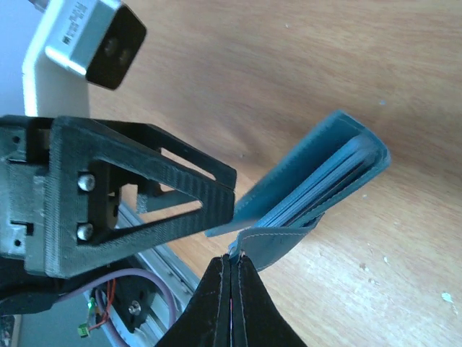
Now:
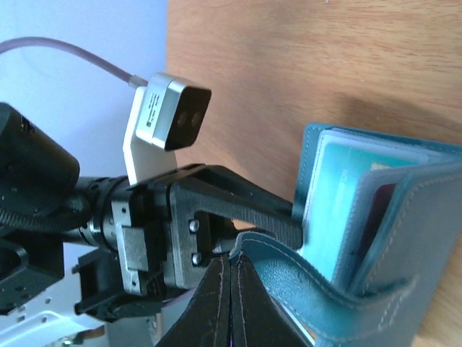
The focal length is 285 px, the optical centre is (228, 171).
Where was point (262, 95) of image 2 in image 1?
[210, 90]
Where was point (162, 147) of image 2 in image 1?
moved
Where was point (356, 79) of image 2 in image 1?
[303, 91]
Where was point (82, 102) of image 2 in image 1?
out of view
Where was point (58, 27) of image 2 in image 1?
out of view
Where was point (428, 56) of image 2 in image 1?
[358, 84]
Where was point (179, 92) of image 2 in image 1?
moved
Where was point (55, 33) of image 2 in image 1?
out of view
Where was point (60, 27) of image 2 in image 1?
out of view
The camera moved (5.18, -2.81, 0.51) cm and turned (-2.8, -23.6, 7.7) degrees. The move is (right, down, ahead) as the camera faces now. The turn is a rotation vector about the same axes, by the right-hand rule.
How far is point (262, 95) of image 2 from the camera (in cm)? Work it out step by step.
Same point in image 1: (210, 90)
Lens distortion: small
Without the rotation = (210, 90) rotated by (2.8, 23.6, -7.7) degrees = (319, 65)
Disparity in x = 319 − 262 = 57 px
Pixels from centre = 319 − 228 = 91 px
Depth = (focal length × move right − pixels from centre × move ahead) ÷ disparity = (285 × 5.18 − 91 × 0.51) ÷ 57 = (1476.3 − 46.41) ÷ 57 = 1429.89 ÷ 57 = 25.1 cm
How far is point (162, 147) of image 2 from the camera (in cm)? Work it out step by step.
Same point in image 1: it moved, so can't triangulate
Depth by eye ≈ 16.7 cm
